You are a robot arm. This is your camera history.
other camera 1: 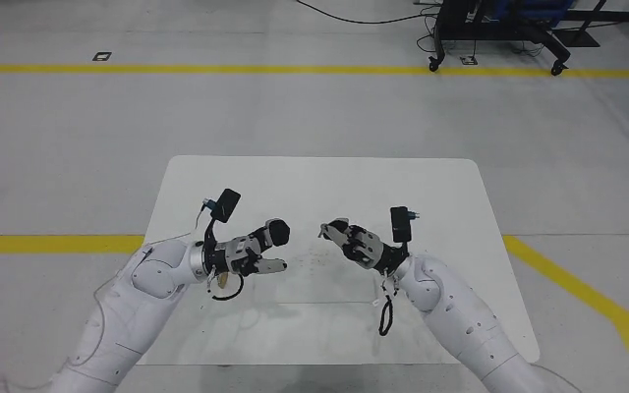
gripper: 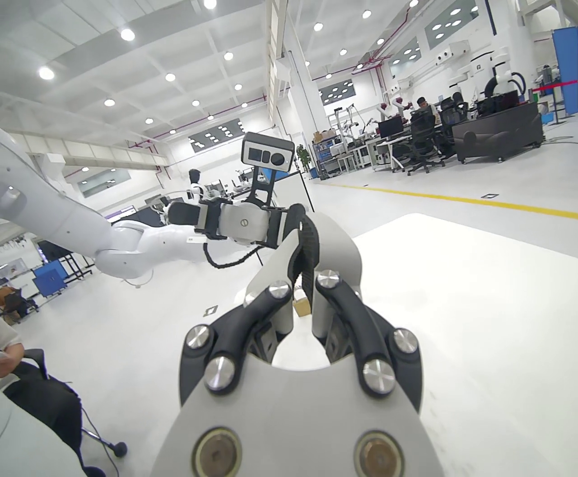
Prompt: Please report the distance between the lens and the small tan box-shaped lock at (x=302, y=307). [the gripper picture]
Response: 1.4 ft

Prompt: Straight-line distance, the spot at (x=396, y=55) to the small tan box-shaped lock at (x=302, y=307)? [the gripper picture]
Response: 27.7 ft

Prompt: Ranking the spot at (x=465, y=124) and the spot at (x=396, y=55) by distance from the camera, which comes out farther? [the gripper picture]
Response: the spot at (x=396, y=55)

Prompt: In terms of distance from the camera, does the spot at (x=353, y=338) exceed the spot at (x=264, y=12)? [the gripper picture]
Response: no

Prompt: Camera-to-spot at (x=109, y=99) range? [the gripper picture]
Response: 13.5 ft

